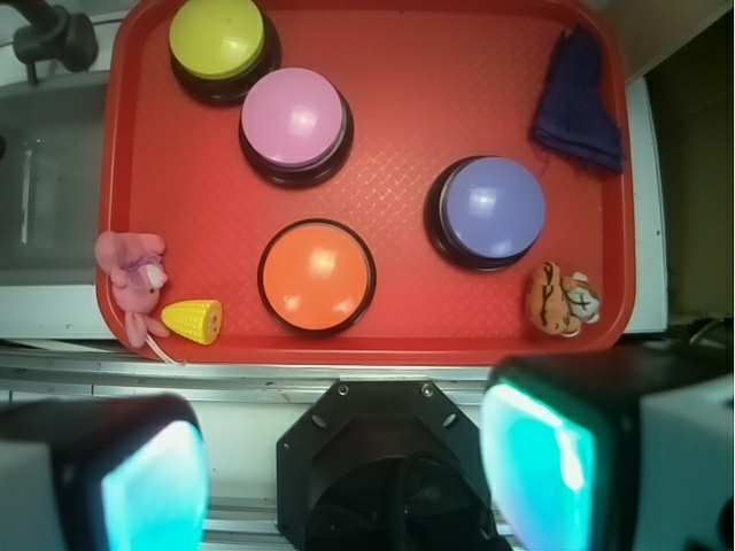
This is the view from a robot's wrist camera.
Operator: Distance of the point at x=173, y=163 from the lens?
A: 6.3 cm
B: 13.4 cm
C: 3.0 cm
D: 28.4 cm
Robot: D
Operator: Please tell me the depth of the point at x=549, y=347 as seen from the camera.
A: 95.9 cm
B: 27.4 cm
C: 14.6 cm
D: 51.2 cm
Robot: B
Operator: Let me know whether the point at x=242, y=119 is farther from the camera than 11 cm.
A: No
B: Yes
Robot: B
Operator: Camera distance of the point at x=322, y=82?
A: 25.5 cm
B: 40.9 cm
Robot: A
